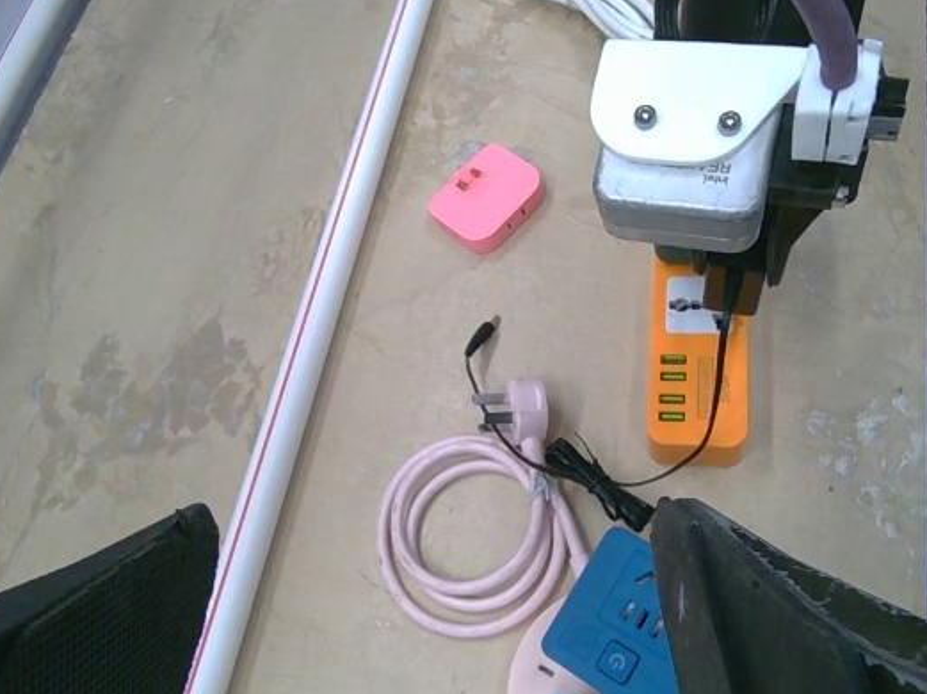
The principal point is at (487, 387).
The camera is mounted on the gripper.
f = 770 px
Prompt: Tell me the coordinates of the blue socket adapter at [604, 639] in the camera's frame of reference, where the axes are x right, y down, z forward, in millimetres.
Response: (45, 97, 293)

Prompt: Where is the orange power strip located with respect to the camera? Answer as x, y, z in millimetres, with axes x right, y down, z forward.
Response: (100, -10, 391)

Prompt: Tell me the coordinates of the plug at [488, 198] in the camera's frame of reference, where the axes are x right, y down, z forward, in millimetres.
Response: (1, -119, 482)

